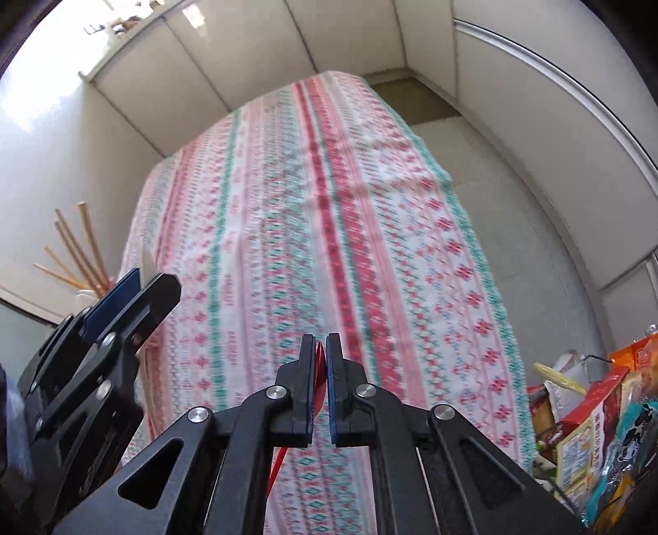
3D dist the spot at (x=485, y=245) to the spot at (x=522, y=185) (centimeters): 27.6
depth order the spot at (x=275, y=234) vs the spot at (x=242, y=196) - farther: spot at (x=242, y=196)
3D distance between the spot at (x=242, y=196) and the spot at (x=377, y=153) (centimeters): 21.1
dist the spot at (x=275, y=234) to the spot at (x=221, y=322) (centimeters): 12.7
